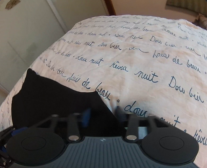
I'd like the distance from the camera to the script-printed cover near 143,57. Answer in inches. The z-distance from the camera to the script-printed cover near 143,57 is 7.8 inches.
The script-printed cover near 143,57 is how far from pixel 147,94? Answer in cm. Pixel 147,94 and the script-printed cover near 143,57 sit about 9.3 centimetres from each other.
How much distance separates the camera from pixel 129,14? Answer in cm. The distance between the lens and pixel 129,14 is 107.8 centimetres.
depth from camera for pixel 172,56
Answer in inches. Pixel 172,56 appears at a camera distance of 6.8 inches.
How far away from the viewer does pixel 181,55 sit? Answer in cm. The estimated depth of pixel 181,55 from the camera is 16.7 centimetres.
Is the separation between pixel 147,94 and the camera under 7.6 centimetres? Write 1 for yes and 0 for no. 0
